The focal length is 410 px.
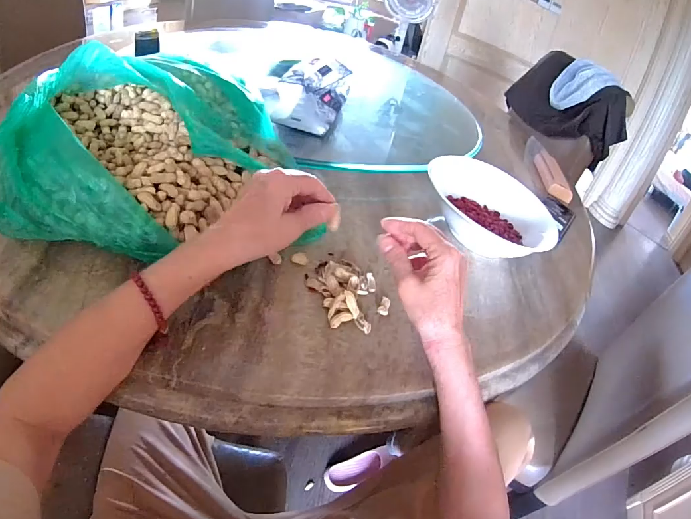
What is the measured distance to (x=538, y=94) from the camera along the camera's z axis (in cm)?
127.9

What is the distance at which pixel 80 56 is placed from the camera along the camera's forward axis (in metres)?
0.399

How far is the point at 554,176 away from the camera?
2.507 ft

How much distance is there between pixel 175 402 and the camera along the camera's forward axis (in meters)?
0.307

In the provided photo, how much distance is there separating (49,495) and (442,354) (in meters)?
0.572

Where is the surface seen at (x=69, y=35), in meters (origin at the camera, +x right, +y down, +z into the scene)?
(-1.608, -1.453, 1.820)

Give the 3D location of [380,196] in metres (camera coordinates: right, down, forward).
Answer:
(0.051, -0.089, 0.576)

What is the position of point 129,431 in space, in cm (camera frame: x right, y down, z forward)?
(-30.0, 24.4, 48.2)

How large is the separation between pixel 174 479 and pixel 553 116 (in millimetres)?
1432

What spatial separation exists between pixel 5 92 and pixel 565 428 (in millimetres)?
1412

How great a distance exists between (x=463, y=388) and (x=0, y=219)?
0.478 meters

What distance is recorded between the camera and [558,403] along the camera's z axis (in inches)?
30.28

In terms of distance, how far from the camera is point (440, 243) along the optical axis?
354mm

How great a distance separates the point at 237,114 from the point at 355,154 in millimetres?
228

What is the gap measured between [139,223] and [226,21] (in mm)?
1599

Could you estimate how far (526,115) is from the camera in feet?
4.337

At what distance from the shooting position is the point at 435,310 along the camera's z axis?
0.348 meters

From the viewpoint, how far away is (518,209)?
0.600m
